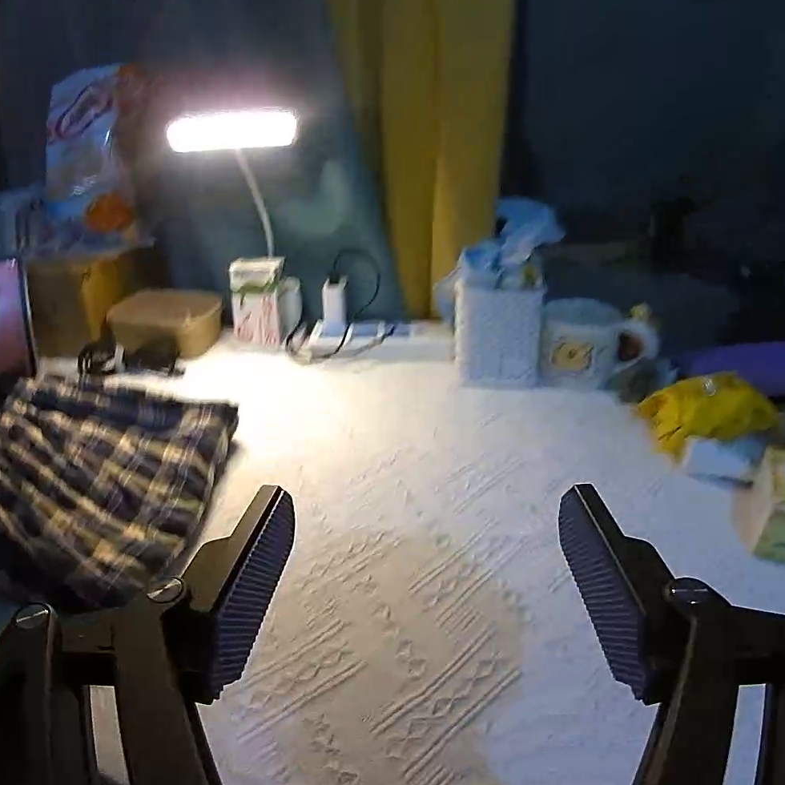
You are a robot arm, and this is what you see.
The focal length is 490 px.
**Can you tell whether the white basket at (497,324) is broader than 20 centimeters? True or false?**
False.

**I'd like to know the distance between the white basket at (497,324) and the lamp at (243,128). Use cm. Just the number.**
35.6

